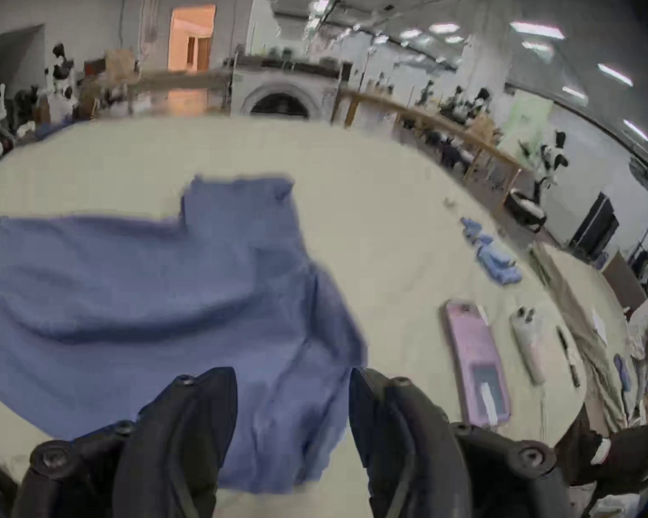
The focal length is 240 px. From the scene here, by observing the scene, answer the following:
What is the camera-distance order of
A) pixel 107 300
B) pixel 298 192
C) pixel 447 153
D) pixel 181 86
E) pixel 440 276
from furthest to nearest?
pixel 447 153
pixel 181 86
pixel 298 192
pixel 440 276
pixel 107 300

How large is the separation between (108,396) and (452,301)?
39.1 cm

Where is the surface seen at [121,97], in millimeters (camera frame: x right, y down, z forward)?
(-2955, -2533, 2175)

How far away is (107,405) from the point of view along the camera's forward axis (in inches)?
4.42

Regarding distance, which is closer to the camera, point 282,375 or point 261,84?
point 282,375

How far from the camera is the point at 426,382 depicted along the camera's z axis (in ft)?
0.704

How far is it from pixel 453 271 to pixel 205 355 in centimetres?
37.2

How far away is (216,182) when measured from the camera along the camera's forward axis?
35.2 centimetres

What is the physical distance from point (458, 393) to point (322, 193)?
0.373 m

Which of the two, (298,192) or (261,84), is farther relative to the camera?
(261,84)

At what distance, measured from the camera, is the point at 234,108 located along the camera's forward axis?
1.137 meters

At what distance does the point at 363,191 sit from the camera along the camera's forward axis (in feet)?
1.557

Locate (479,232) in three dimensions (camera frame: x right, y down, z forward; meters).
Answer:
(0.373, -0.063, 0.501)

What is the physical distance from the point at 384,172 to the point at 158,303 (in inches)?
22.83

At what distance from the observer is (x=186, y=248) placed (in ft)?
0.817

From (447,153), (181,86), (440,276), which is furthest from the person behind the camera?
(447,153)

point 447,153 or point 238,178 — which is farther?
point 447,153

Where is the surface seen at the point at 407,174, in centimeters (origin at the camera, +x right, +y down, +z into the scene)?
(24.2, -23.9, 64.3)

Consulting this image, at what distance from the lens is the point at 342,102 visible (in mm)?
1214

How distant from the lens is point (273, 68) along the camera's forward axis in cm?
100.7

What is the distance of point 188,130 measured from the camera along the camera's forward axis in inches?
22.82

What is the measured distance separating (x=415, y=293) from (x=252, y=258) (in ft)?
0.693

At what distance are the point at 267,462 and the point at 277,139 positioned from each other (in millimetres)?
689
